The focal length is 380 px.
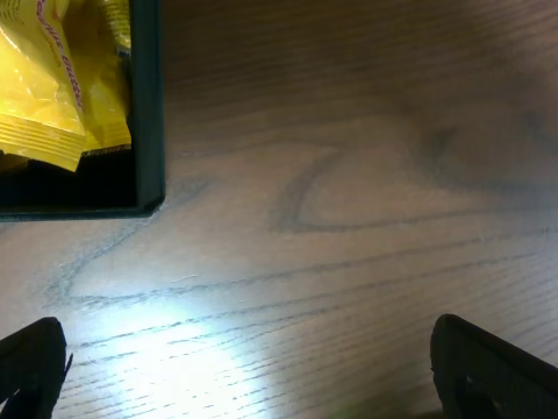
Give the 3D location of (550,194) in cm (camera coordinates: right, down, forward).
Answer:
(18.3, -1.0, 27.4)

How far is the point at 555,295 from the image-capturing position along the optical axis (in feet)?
0.925

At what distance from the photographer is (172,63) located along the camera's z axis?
209mm

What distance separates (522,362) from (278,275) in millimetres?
171

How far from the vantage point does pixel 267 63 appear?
0.222 meters

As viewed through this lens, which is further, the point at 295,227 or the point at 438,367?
the point at 295,227

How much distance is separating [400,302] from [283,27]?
187 mm

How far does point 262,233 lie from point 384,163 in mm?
89

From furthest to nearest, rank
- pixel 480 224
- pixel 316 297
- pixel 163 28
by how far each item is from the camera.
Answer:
pixel 480 224 → pixel 316 297 → pixel 163 28

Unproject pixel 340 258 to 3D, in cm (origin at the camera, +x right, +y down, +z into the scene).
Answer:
(3.8, 3.1, 24.3)

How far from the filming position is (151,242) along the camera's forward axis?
21.5cm

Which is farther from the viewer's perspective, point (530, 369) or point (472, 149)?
point (472, 149)

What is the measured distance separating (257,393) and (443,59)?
0.242 m

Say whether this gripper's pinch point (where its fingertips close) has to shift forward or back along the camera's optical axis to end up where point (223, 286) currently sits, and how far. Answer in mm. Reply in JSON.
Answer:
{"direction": "forward", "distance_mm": 133}

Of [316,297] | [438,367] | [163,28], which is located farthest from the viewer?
[316,297]

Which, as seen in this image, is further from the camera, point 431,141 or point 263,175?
point 431,141

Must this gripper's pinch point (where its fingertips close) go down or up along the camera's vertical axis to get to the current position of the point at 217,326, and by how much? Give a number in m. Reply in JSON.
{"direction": "down", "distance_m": 0.037}

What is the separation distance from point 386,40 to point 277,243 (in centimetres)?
14.2

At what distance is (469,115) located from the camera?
0.835ft

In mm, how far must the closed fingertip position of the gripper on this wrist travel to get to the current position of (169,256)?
136

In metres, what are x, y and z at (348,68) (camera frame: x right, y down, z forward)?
(0.041, -0.086, 0.233)

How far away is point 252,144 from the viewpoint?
22.4 centimetres

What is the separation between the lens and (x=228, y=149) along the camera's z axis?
221 millimetres

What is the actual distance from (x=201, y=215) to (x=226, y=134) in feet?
0.164

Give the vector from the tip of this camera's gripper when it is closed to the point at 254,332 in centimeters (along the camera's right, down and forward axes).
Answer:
(-0.6, 4.2, 14.1)

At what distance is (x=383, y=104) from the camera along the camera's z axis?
0.240 meters

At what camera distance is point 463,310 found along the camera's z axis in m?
0.267
